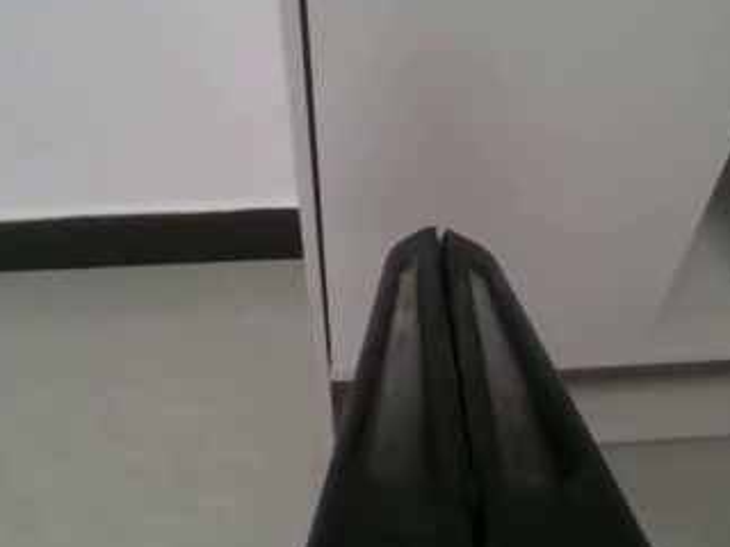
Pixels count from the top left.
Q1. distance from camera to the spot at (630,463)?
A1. About 28.9 in.

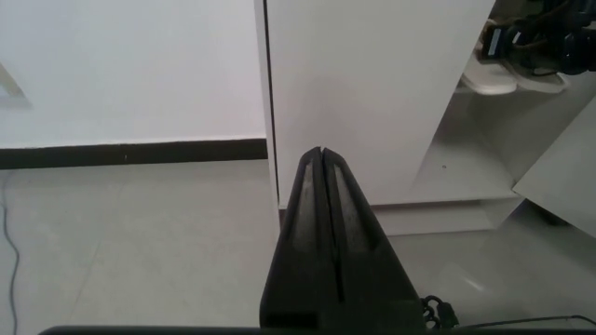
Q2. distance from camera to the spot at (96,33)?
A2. About 24.3 in.

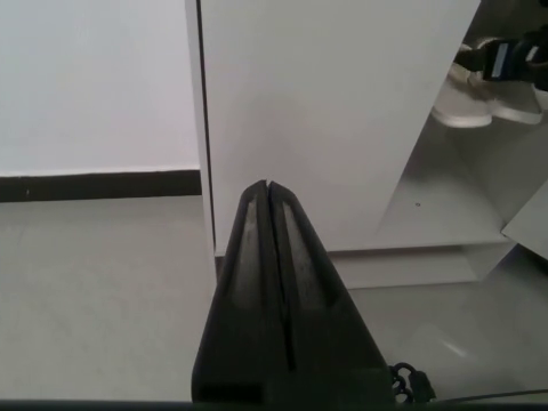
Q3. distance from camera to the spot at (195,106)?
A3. About 15.5 in.

